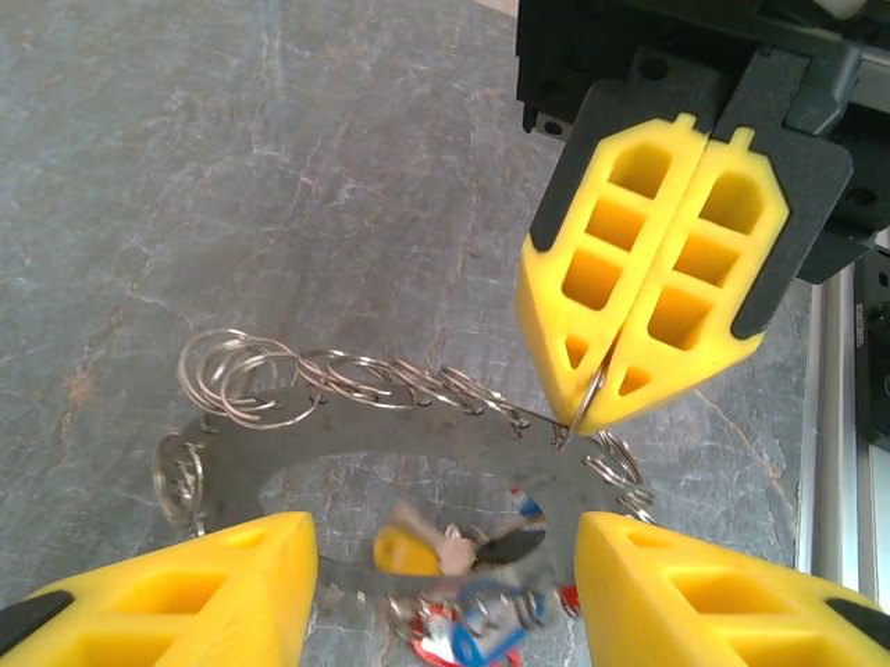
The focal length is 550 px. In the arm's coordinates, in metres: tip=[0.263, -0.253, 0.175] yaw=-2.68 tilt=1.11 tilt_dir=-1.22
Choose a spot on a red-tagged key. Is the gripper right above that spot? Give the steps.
Red-tagged key: at (431, 645)
Where the gripper would land: (371, 658)
Gap right in the picture ≈ 0.025 m
Gap up in the picture ≈ 0.005 m
Picture right, in the arm's axes = (cos(yaw), sin(yaw)) = (cos(-2.68), sin(-2.68)) = (-0.895, -0.445)
Picture up, in the arm's axes = (-sin(yaw), cos(yaw)) = (0.445, -0.895)
Move = gap right × picture right + gap up × picture up = 0.025 × (-0.895, -0.445) + 0.005 × (0.445, -0.895) = (-0.020, -0.016) m
New position = tip + move = (0.263, -0.253) + (-0.020, -0.016) = (0.243, -0.269) m
Distance to move = √((-0.020)² + (-0.016)²) = 0.026 m
Lined up (within 0.02 m)? 0.026 ≥ 0.02, so no
